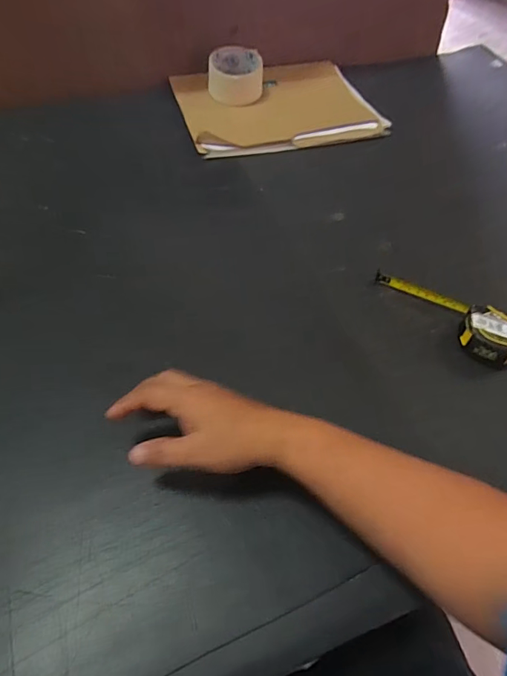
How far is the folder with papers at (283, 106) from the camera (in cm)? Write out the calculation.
Endpoints: (190, 137), (386, 118)
Physical span: about 32.1 cm
Span in pixels = sqrt((386 - 190)^2 + (137 - 118)^2) = 197 px
Focal length: about 450 px
Distance from the camera = focal length * physical span / span in pixels = 450 * 32.1 / 197 = 73.3 cm
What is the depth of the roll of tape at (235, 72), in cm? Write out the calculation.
Endpoints: (235, 46), (235, 106)
Physical span: about 9.9 cm
Span in pixels = 106 - 46 = 60 px
Distance from the camera = focal length * physical span / span in pixels = 450 * 9.9 / 60 = 74.2 cm
